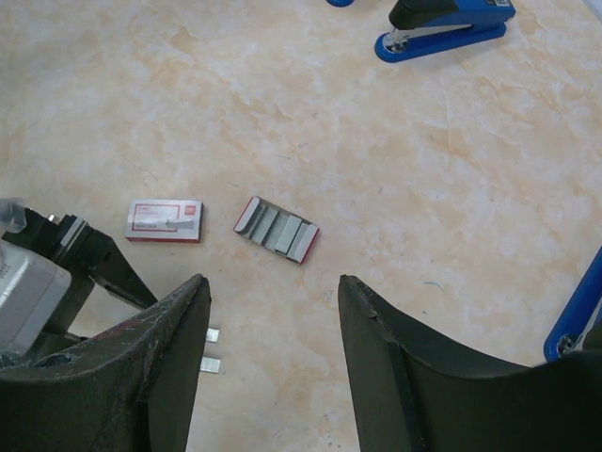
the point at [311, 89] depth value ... 441 millimetres
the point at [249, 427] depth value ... 334 millimetres
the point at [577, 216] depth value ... 408 millimetres
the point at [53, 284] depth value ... 173 millimetres
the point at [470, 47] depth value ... 468 millimetres
